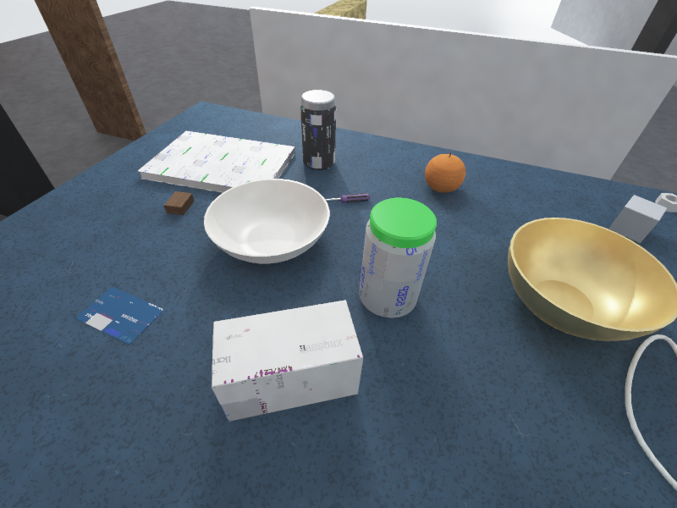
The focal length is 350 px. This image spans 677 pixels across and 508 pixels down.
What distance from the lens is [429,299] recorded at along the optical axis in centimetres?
45.8

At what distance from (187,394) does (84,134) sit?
251.1cm

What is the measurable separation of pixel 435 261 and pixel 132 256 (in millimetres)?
431

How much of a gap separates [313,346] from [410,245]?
0.442ft

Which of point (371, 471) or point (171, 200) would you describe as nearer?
point (371, 471)

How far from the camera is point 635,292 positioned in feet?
1.420

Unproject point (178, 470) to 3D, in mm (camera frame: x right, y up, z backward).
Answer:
(-142, -192, -314)

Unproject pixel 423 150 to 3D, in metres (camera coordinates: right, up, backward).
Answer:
(0.178, 0.217, -0.738)

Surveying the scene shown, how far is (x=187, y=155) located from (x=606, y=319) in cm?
70.8

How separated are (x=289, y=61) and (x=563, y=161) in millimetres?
825

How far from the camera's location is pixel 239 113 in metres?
0.839

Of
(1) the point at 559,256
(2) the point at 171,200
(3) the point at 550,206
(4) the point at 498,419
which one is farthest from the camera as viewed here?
(3) the point at 550,206

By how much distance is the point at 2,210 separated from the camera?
1.602 m

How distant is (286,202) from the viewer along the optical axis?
0.563 metres

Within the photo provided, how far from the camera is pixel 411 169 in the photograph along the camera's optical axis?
0.682 metres

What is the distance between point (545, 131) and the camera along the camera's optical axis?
931mm

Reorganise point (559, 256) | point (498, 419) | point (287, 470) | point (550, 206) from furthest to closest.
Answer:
1. point (550, 206)
2. point (559, 256)
3. point (498, 419)
4. point (287, 470)

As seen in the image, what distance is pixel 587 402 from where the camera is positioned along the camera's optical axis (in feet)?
1.205

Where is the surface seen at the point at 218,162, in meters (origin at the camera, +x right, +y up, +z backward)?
(-0.221, 0.169, -0.652)

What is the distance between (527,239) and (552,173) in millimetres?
295

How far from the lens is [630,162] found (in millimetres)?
2149

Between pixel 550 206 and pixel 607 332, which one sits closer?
pixel 607 332
